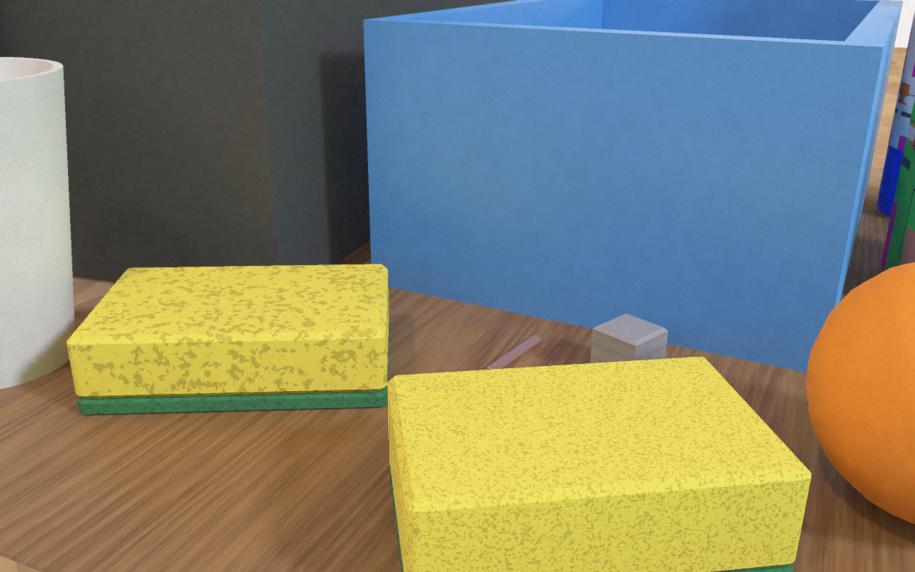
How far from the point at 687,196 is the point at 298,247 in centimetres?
17.3

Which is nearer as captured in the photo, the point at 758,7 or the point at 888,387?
the point at 888,387

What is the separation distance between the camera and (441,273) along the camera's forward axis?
15.14 inches

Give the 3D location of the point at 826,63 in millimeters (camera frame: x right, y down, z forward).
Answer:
(124, -74, 285)

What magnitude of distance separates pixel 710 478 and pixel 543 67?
187 mm

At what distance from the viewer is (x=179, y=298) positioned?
12.23 inches

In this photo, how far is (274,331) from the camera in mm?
285

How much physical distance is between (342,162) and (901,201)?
0.885 feet

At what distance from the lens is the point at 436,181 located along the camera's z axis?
0.370m

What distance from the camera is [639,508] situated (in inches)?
7.77

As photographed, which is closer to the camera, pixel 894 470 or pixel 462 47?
pixel 894 470

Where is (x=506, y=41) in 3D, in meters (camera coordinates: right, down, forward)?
(0.019, -0.096, 0.334)

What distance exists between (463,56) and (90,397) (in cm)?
19.0

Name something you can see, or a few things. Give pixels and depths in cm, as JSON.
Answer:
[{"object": "sponge", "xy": [590, 472], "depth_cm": 20.0}, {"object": "block", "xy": [627, 340], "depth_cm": 30.4}]

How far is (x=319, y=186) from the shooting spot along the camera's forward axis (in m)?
0.399

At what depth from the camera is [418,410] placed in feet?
0.742

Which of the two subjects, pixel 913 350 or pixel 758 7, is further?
pixel 758 7

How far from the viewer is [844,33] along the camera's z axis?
0.534 meters
